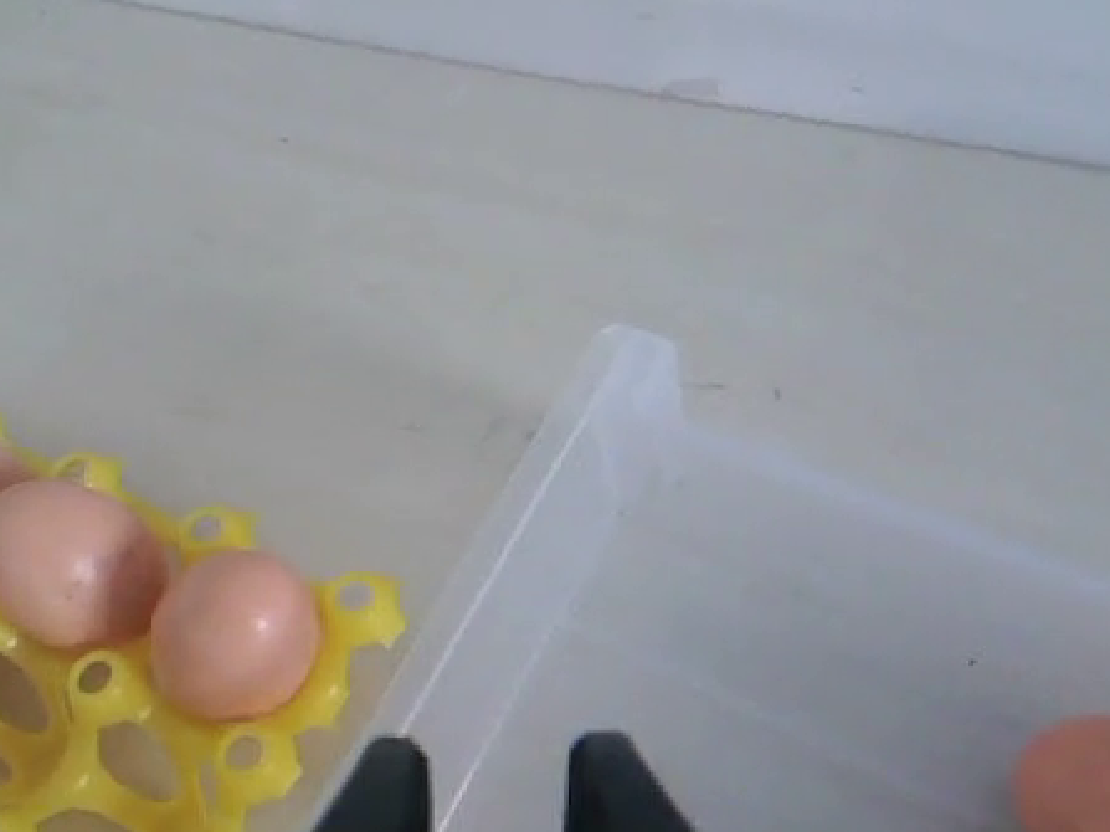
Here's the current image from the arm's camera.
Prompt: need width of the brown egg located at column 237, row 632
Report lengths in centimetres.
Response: It's about 4.3 centimeters across.

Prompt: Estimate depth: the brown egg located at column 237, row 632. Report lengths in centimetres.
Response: Maybe 30.9 centimeters.

